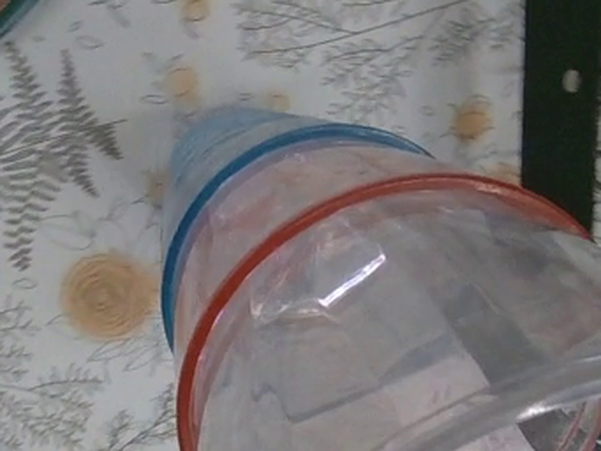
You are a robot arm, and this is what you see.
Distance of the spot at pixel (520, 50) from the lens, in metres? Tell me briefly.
Relative to the camera, the spot at pixel (520, 50) sits at a depth of 0.332 metres.
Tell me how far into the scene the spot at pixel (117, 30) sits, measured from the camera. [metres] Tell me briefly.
The estimated depth of the spot at pixel (117, 30) from the camera is 0.288 metres.
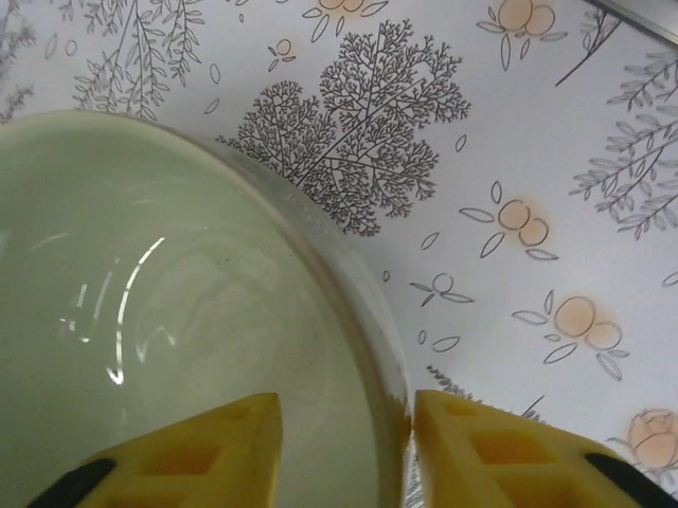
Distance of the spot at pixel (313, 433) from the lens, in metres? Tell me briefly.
Relative to the camera, the spot at pixel (313, 433) sits at a depth of 0.148 metres.
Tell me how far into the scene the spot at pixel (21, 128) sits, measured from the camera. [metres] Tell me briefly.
The estimated depth of the spot at pixel (21, 128) from the camera is 0.097 metres.
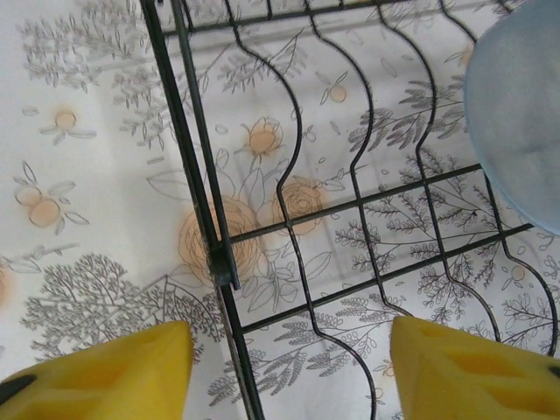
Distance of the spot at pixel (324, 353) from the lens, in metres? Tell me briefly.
Relative to the camera, the spot at pixel (324, 353) sits at a depth of 0.172 metres.
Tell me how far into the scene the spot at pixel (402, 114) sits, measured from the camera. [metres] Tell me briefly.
The estimated depth of the spot at pixel (402, 114) from the camera is 0.189 metres.
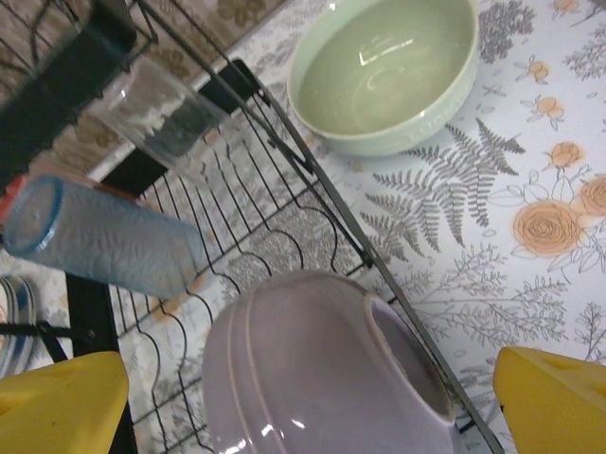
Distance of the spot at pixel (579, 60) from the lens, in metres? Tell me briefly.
Relative to the camera, the spot at pixel (579, 60) sits at a depth of 0.282 metres.
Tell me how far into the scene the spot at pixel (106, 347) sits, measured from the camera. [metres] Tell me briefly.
The estimated depth of the spot at pixel (106, 347) from the camera is 0.388 metres.
